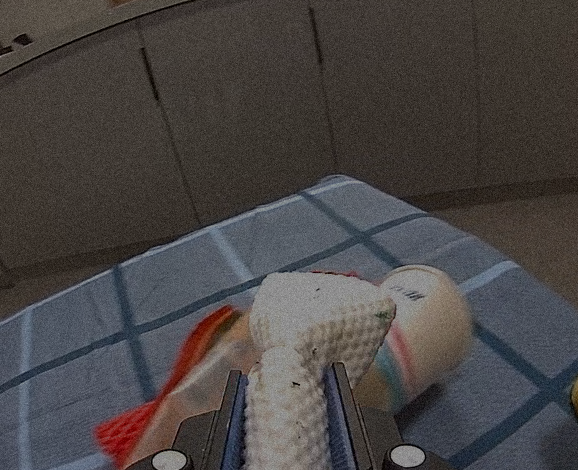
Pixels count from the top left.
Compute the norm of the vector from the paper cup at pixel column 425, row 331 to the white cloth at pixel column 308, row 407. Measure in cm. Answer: 11.1 centimetres
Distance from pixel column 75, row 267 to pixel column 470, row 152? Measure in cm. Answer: 133.0 centimetres
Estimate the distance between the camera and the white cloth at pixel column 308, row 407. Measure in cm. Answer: 10.0 centimetres
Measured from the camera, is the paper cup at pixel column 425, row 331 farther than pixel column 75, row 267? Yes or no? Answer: no
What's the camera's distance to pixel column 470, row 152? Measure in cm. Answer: 115.6 centimetres
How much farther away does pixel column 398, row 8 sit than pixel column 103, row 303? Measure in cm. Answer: 58.8 centimetres
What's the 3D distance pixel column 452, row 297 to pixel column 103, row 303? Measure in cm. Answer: 29.0 centimetres
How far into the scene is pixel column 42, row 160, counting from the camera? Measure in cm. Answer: 113.2 centimetres
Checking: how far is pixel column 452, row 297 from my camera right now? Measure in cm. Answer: 20.7 centimetres
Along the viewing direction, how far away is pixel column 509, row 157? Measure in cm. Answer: 115.8 centimetres
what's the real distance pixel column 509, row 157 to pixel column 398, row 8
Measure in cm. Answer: 55.3 centimetres
